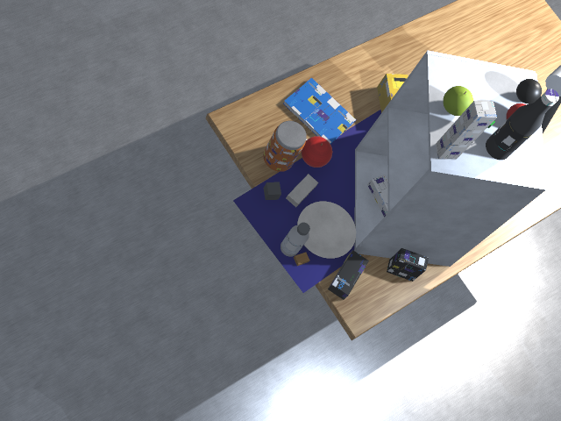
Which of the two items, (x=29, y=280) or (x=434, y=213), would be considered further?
(x=29, y=280)

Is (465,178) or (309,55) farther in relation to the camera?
(309,55)

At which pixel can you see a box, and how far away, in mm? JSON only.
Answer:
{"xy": [348, 274], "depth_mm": 2300}

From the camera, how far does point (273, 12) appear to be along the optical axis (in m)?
3.57

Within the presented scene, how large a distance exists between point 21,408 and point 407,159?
1413 millimetres

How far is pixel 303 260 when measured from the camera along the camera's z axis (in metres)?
2.31

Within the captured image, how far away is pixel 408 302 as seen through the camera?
7.732ft

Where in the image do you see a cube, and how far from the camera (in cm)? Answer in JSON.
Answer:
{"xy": [272, 191], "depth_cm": 234.2}

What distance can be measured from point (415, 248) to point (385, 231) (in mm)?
139

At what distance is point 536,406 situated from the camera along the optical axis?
3.18 meters

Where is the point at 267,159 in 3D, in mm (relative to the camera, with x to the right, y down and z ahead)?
(-34, -136, 2381)

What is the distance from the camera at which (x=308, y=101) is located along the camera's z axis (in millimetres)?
2506

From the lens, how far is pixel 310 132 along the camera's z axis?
2485 millimetres

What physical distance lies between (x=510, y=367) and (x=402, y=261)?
44.76 inches

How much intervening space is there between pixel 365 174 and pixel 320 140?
16.8cm

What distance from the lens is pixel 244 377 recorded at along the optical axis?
2951 mm

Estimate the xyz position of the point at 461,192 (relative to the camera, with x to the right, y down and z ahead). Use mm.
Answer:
(405, -40, 2017)

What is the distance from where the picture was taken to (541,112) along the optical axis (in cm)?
182.8

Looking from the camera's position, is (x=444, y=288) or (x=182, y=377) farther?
(x=444, y=288)
